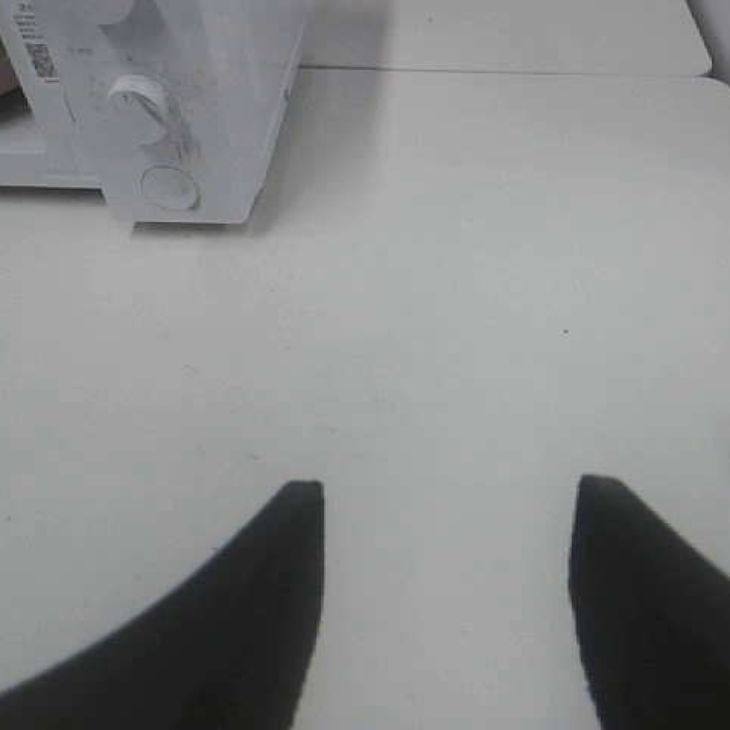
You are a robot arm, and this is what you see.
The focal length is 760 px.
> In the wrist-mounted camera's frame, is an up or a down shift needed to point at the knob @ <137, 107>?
Up
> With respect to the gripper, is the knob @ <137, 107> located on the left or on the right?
Left
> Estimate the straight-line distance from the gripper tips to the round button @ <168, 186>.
0.445 m
